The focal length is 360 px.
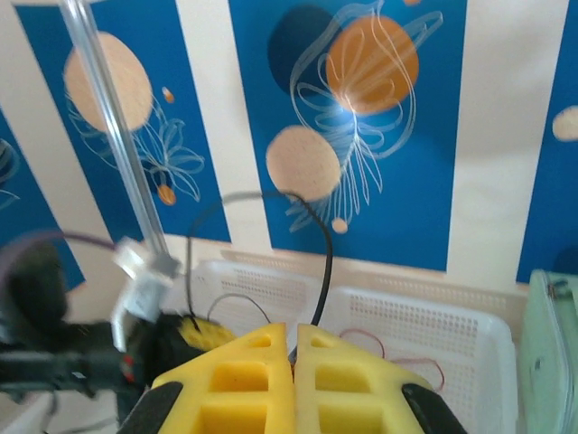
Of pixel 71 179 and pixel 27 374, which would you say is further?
pixel 71 179

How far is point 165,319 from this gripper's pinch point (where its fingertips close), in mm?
247

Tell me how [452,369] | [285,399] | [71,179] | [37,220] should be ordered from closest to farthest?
[285,399], [452,369], [37,220], [71,179]

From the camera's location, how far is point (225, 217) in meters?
0.940

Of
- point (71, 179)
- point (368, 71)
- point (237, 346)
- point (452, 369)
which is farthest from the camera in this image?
point (71, 179)

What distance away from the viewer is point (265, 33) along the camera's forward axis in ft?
2.202

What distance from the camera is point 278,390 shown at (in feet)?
0.207

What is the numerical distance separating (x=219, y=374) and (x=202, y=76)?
79.7 cm

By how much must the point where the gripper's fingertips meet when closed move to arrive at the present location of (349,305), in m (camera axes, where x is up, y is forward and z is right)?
(-0.160, 0.686, 0.135)

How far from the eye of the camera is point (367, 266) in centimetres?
81.8

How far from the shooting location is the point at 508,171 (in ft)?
1.972

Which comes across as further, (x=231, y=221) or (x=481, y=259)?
(x=231, y=221)

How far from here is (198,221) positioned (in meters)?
0.993

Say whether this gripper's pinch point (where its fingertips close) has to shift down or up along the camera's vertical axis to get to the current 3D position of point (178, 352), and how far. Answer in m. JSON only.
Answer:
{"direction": "down", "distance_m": 0.078}

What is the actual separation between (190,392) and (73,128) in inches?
37.56

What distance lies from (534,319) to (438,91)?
0.397 m

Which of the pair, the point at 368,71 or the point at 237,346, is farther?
the point at 368,71

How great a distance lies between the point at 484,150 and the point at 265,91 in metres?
0.427

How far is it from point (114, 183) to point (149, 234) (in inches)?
7.30

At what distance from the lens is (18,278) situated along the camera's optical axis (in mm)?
255

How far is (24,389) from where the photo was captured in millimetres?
281

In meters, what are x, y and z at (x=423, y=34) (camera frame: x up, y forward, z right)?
(0.292, 0.564, 0.218)

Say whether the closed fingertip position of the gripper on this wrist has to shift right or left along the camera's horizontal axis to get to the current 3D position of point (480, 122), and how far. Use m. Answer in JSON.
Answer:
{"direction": "right", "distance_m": 0.319}

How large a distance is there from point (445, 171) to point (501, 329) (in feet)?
0.968

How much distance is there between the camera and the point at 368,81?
632mm

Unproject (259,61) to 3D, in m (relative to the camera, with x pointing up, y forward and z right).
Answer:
(0.309, 0.701, -0.055)

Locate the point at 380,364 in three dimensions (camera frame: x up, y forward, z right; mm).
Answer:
(-30, 71, 19)
